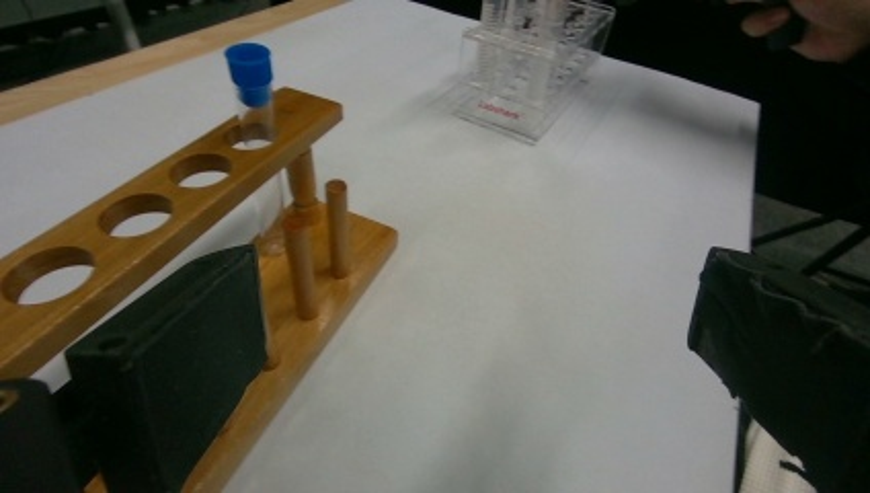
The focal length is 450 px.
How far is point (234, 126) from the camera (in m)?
0.195
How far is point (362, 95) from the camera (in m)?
0.406
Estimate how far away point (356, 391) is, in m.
0.203
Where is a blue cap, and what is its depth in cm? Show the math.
Pixel: (249, 60)
Endpoints: (247, 43), (253, 106)
Span in the image = sqrt((253 - 247)**2 + (106 - 43)**2) = 63 px
True span ~ 2.3 cm
Depth = focal length * true span / span in the image = 450 * 2.3 / 63 = 16.4 cm
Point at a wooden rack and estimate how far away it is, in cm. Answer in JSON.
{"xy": [40, 325], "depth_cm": 11.8}
